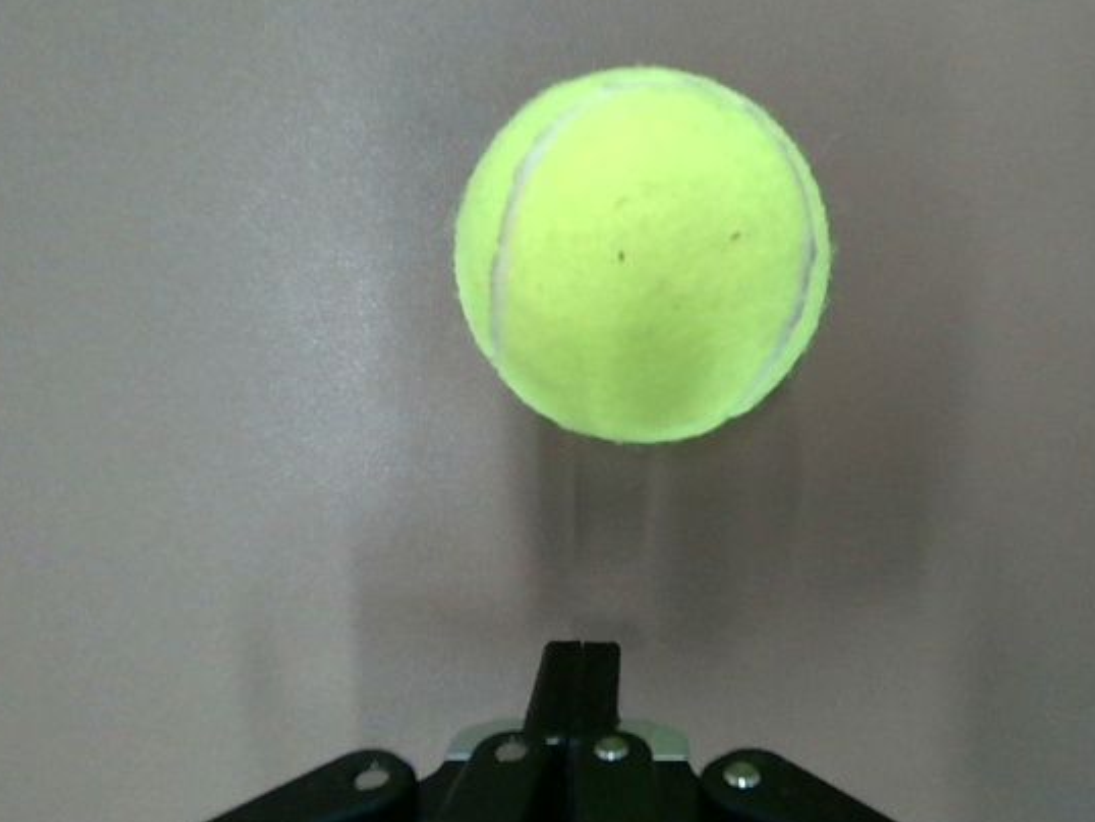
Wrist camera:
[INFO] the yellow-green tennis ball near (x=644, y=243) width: 0.055 meters
